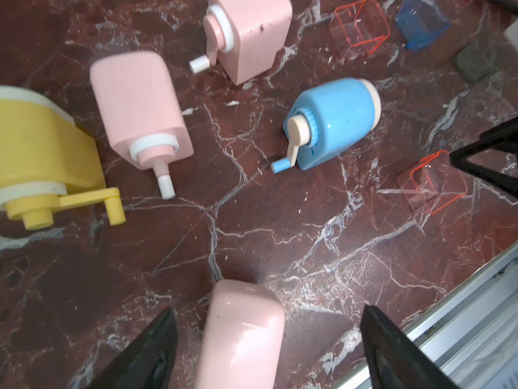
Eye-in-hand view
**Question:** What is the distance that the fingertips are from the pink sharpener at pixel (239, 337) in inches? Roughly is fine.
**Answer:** 3in

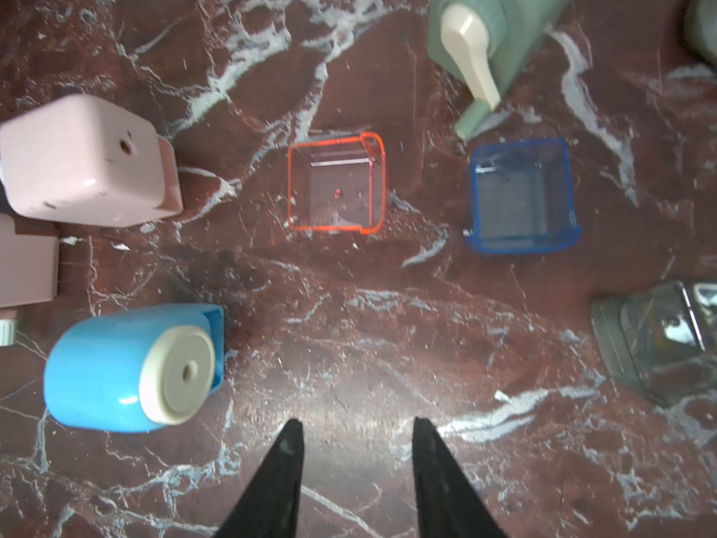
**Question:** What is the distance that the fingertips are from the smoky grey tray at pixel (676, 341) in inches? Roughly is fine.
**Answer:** 8in

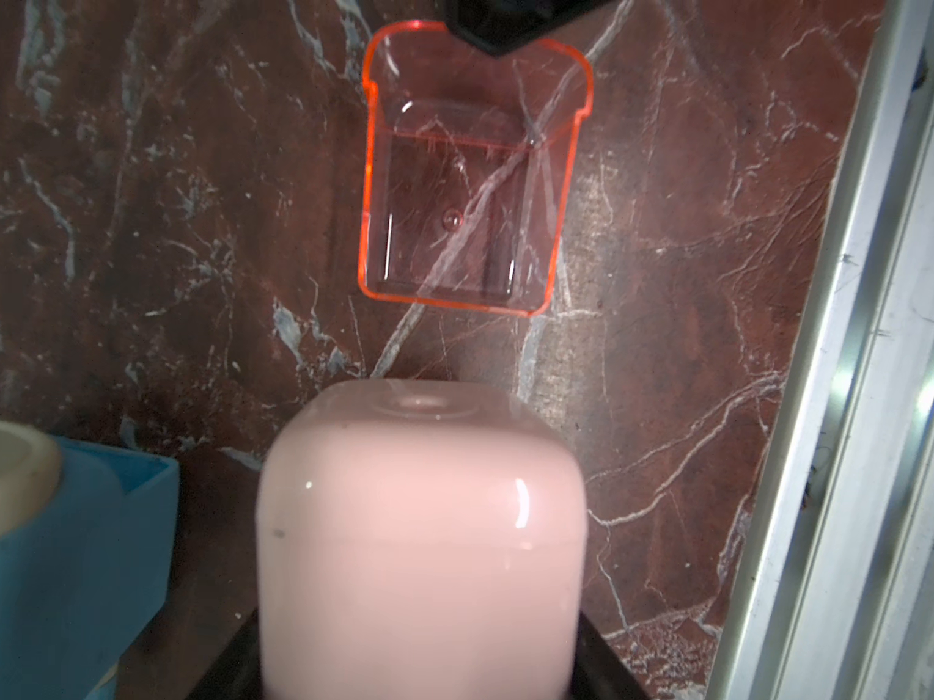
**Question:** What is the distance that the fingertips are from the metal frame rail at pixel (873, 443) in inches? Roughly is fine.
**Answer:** 7in

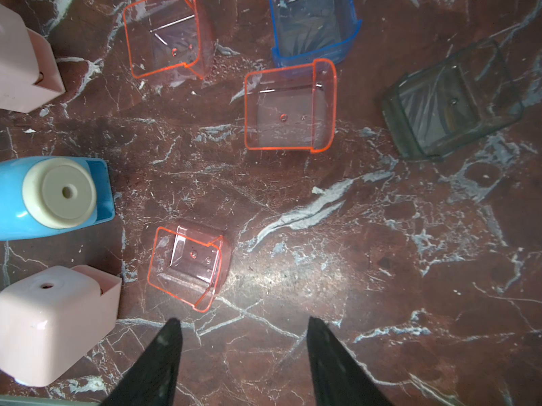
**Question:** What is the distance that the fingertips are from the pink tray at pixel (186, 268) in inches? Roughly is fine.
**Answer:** 5in

